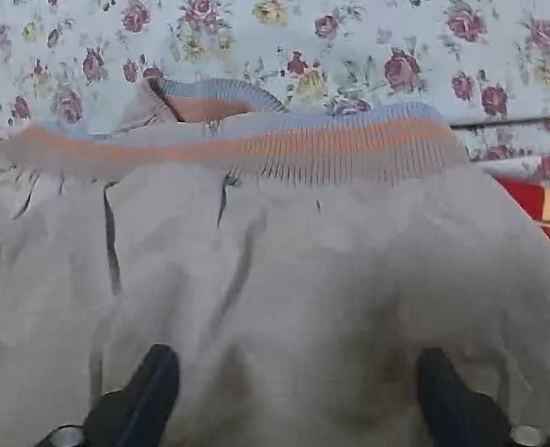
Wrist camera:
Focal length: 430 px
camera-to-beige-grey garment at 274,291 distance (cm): 16.9
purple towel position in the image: no purple towel in view
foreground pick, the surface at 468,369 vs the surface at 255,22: surface at 468,369
